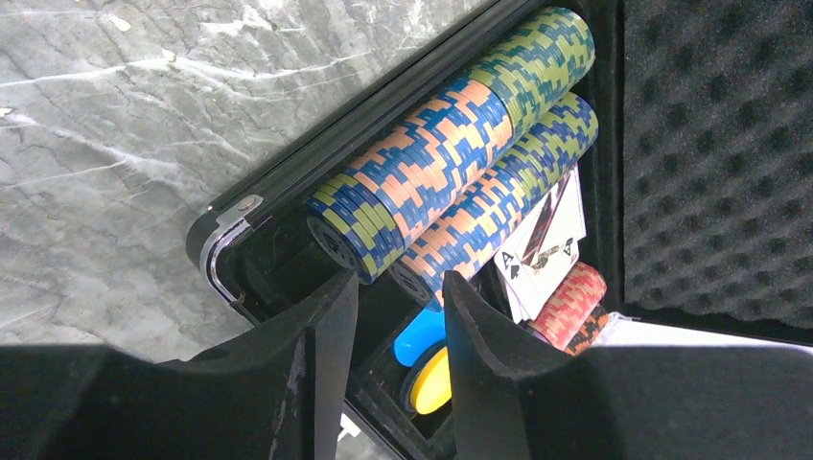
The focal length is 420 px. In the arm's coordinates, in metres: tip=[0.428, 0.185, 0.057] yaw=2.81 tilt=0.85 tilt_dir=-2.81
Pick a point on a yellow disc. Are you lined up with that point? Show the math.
Yellow disc: pixel (430, 395)
Going straight down, the gripper lands at: (386, 273)
Offset right in the image: about 0.050 m
Offset up in the image: about -0.111 m
Image right, in the arm's axes = (cos(yaw), sin(yaw)) = (cos(2.81), sin(2.81)) = (-0.946, 0.326)
Image up, in the arm's axes = (-sin(yaw), cos(yaw)) = (-0.326, -0.946)
Move = offset right * image right + offset up * image up = 0.050 * (-0.946, 0.326) + (-0.111) * (-0.326, -0.946) = (-0.011, 0.121) m
Goal = tip + move = (0.428, 0.185) + (-0.011, 0.121) = (0.417, 0.306) m
Length of the move = sqrt((-0.011)^2 + 0.121^2) = 0.121 m
Lined up (within 0.02 m)? 0.121 >= 0.02, so no
